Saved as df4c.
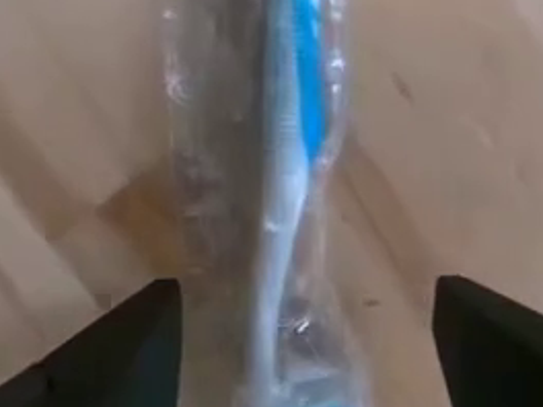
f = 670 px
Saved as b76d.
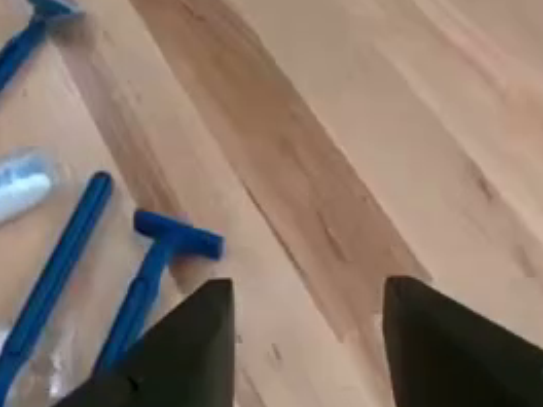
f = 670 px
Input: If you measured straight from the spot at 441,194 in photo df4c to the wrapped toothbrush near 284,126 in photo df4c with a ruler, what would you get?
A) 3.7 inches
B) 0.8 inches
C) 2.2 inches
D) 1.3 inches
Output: D)
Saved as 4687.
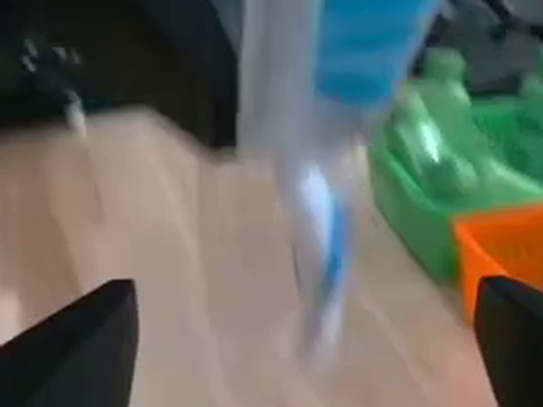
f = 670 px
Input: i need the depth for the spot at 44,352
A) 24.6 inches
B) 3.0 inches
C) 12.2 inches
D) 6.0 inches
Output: B)
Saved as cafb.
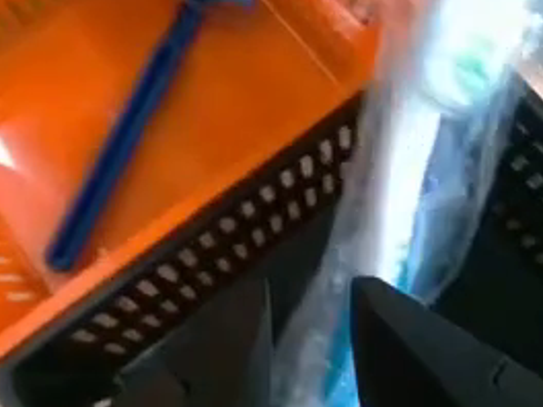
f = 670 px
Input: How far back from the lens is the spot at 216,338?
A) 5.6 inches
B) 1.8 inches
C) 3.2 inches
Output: C)
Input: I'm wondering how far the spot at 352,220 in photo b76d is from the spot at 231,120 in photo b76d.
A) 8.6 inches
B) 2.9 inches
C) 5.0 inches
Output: B)
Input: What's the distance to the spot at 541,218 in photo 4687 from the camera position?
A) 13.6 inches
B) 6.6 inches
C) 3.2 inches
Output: A)
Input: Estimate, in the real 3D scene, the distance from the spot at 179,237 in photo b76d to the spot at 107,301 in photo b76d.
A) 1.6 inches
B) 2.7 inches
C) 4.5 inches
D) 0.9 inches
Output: A)
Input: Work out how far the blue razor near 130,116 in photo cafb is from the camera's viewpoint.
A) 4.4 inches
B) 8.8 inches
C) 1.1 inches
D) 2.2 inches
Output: B)
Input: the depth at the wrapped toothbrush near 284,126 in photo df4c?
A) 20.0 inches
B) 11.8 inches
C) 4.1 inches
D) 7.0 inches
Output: C)
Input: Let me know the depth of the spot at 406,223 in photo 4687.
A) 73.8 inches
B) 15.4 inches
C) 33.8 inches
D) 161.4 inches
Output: B)
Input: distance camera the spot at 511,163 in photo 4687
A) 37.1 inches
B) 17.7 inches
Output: B)
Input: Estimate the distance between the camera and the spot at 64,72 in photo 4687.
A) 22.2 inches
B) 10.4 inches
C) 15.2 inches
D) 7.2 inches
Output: A)
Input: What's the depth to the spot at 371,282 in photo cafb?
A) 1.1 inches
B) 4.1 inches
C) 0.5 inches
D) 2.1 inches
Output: B)
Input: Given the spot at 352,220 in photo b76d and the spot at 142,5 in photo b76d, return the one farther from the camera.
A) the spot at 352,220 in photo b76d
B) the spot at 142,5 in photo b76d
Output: B)
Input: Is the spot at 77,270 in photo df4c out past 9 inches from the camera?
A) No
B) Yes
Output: A)
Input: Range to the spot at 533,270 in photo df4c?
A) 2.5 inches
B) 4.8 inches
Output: B)
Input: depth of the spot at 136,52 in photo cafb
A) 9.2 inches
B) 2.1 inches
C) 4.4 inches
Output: A)
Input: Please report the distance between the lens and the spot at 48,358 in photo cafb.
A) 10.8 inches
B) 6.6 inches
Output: B)
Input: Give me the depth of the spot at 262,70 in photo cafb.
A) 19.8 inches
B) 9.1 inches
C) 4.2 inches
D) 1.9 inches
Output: B)
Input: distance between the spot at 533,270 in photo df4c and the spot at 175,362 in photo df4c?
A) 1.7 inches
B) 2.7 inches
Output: B)
